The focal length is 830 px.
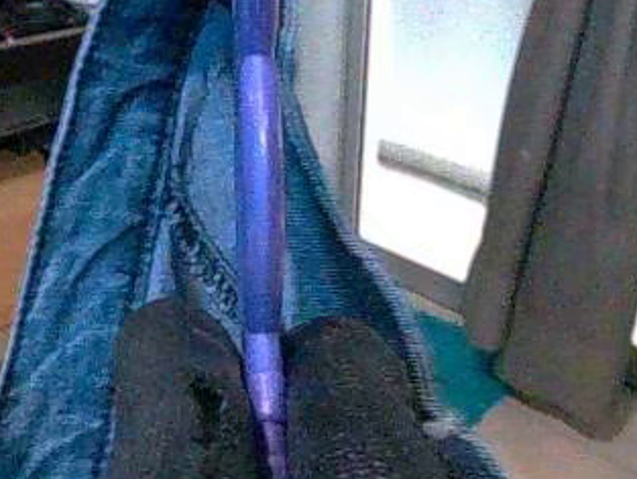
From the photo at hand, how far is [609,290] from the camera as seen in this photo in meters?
1.22

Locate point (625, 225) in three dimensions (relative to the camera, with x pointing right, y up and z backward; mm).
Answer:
(412, 17, -1180)

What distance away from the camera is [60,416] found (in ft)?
0.43

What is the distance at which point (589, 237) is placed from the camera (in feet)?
3.98

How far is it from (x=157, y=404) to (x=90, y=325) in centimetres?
7.1

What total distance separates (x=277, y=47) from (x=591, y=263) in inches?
46.71

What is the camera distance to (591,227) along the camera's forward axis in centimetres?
120.7

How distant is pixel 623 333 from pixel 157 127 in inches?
47.23

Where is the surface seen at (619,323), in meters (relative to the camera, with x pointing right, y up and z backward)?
(0.428, -0.122, -1.236)

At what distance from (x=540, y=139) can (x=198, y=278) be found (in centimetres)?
115.1

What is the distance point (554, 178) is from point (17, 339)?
1.18 meters

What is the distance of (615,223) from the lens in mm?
1185

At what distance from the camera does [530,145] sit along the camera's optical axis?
48.65 inches

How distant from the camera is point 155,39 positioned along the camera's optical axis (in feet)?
0.49

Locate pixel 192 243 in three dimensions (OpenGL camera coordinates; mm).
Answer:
(-22, -1, -140)

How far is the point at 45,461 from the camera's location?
0.13 meters

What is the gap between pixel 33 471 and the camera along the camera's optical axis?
128 mm

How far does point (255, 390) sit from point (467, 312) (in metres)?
1.32
